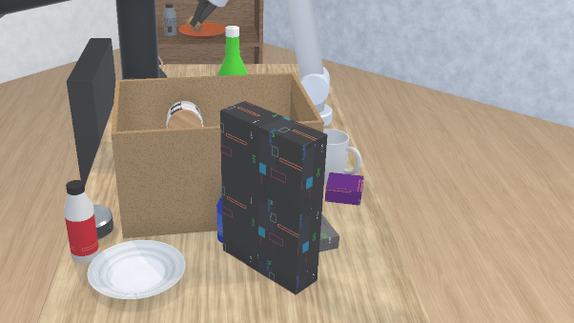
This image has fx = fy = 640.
Along the camera's viewing axis, the box at (x=344, y=189) is 1.3 metres out.
Seen from the camera, the plate at (x=135, y=269) lies at a depth of 1.1 metres.
The nearer to the camera, of the bottle at (x=80, y=223) and the spot at pixel (x=401, y=230), is the bottle at (x=80, y=223).
The spot at pixel (x=368, y=260) lies at roughly 1.2 metres from the camera.
